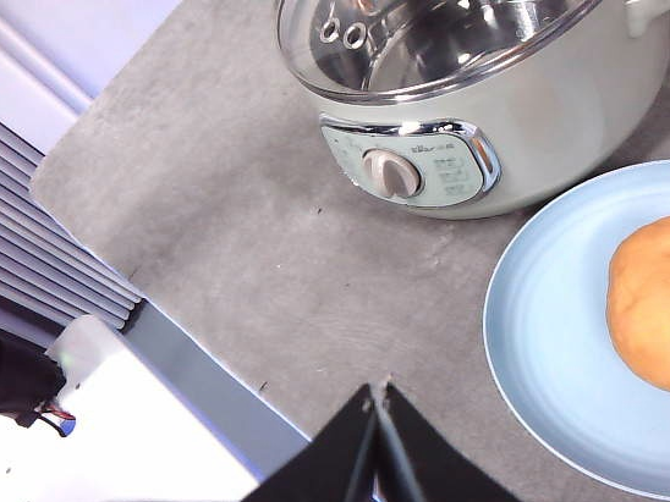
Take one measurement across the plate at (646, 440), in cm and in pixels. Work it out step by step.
True size ≈ 19.0 cm
Opposite edges: (621, 170), (621, 487)
Size in pixels = 487 − 170 = 317 px
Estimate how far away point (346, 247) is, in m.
0.445
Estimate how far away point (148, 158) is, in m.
0.626
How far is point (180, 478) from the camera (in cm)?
41.2
